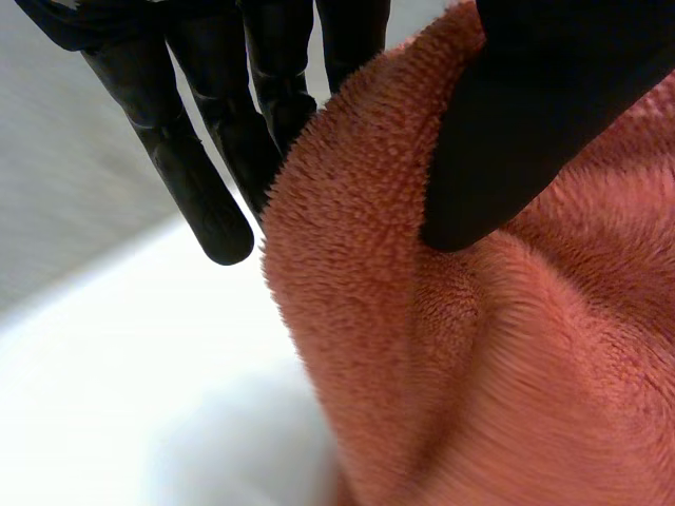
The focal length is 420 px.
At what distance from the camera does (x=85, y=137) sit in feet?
1.67

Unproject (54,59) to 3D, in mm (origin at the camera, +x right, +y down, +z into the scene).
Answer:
(-322, -224, 465)

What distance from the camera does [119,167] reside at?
541 millimetres

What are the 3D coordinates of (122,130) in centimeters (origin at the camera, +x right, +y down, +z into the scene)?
(-28.2, -16.6, 53.8)

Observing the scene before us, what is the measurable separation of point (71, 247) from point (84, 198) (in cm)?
6.3

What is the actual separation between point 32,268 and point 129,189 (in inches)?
5.85

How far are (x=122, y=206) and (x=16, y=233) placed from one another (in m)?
0.12

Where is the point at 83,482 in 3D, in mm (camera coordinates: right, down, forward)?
(-142, 127, 229)

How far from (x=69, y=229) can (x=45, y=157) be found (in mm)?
88

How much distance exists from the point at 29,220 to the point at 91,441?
1.131 ft

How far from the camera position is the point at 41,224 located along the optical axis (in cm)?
49.0

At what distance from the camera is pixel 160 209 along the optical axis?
58.5 centimetres

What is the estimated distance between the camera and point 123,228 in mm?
551

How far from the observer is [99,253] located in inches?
20.88

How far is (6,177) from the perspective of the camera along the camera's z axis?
0.46 meters

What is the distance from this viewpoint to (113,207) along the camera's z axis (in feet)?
1.78

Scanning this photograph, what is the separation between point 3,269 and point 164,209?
198 mm

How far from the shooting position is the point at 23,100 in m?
0.45
